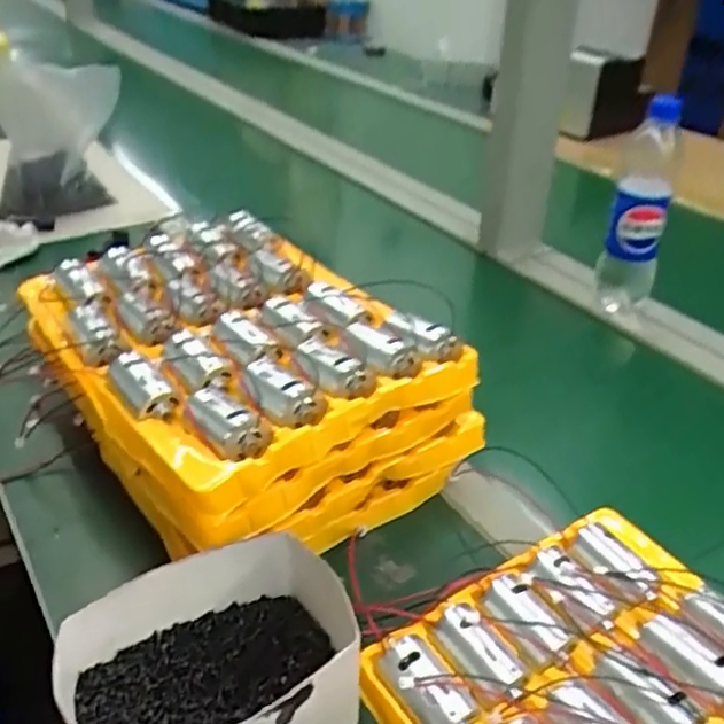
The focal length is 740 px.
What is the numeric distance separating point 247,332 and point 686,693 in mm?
364

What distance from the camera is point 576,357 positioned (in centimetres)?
98.0

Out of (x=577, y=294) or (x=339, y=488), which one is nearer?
(x=339, y=488)

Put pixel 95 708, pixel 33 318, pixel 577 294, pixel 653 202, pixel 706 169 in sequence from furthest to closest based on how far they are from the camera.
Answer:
1. pixel 706 169
2. pixel 577 294
3. pixel 653 202
4. pixel 33 318
5. pixel 95 708

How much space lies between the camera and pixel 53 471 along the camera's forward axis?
0.617m

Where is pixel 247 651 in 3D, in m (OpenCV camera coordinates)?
(-0.070, 0.176, 0.450)

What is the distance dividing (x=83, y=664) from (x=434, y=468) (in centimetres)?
28.0

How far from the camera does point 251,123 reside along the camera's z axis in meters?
1.465

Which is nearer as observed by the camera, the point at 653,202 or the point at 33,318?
the point at 33,318

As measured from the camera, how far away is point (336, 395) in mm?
487

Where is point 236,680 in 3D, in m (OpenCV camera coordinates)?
(-0.074, 0.188, 0.436)

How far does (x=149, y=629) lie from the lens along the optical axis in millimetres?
446

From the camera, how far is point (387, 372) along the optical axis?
0.514m

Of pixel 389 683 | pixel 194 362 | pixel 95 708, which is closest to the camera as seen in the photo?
pixel 95 708

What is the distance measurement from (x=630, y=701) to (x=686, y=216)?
73.0 centimetres

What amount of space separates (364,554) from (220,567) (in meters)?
0.131

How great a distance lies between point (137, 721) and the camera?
399mm

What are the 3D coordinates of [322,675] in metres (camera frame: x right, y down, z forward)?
(-0.020, 0.160, 0.379)

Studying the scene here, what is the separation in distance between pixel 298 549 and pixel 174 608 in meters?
0.082

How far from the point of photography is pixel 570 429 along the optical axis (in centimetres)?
103.0

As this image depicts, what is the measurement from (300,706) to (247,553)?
0.104m

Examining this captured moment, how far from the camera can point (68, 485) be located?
2.055 feet

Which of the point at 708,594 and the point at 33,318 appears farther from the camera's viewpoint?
the point at 33,318
